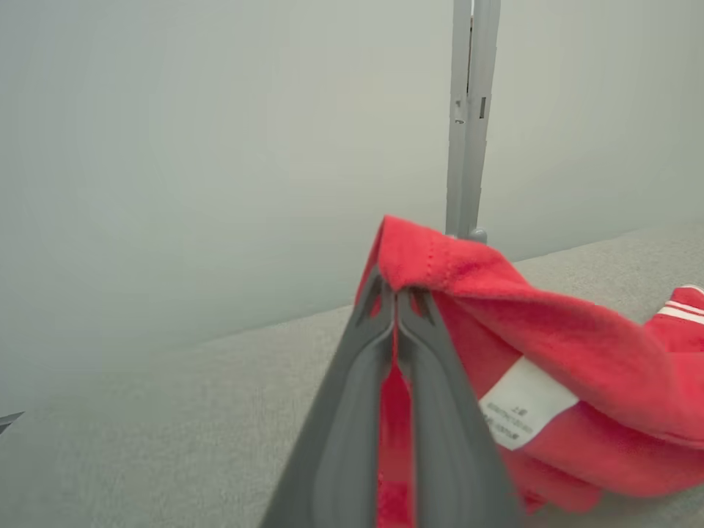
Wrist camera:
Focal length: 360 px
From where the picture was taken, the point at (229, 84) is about 49.1 cm away.
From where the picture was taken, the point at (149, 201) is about 55.3 cm away.
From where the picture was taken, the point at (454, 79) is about 55.2 cm away.
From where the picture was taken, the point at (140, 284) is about 62.3 cm away.
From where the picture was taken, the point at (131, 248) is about 58.6 cm away.
